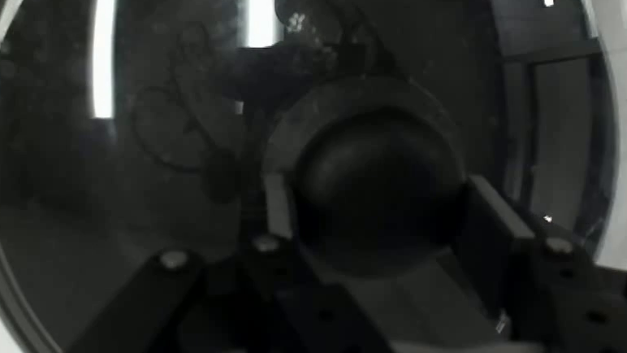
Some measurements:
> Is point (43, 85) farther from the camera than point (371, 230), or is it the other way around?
point (43, 85)
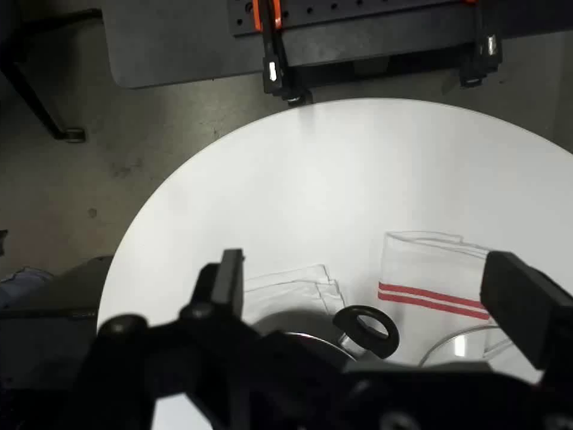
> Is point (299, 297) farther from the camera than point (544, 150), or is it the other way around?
point (299, 297)
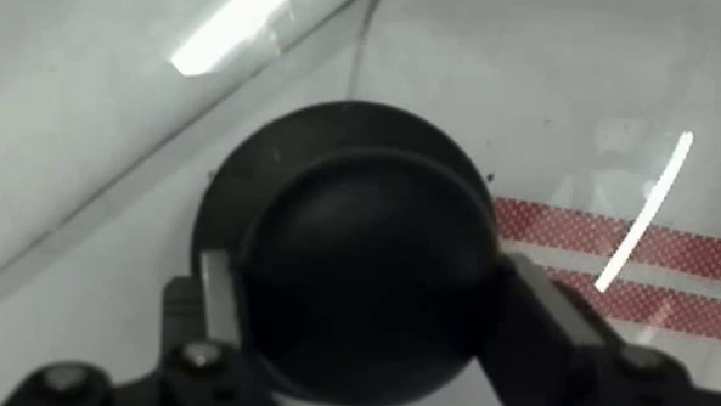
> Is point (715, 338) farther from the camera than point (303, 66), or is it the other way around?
point (715, 338)
